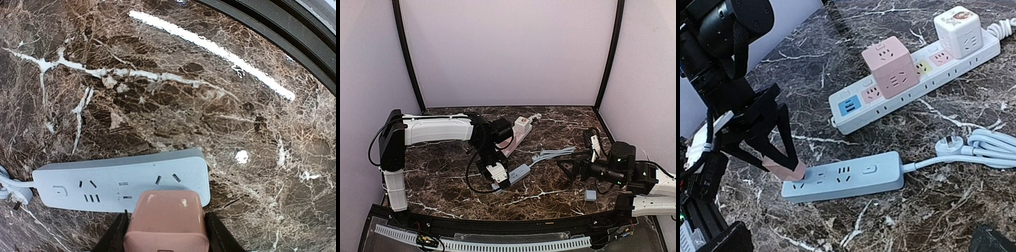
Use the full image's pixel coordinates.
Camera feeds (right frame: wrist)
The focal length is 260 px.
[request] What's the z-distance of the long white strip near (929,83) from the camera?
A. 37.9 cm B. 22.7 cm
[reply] A
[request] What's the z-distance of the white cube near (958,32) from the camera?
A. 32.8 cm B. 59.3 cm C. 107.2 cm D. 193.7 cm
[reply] A
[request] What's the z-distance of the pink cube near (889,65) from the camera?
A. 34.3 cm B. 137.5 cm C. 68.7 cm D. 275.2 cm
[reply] A
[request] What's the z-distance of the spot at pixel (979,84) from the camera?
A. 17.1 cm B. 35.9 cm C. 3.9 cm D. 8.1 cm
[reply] B
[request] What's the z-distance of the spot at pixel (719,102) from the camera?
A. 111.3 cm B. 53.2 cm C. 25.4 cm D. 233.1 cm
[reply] C
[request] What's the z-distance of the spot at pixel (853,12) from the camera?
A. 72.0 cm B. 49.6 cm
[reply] A
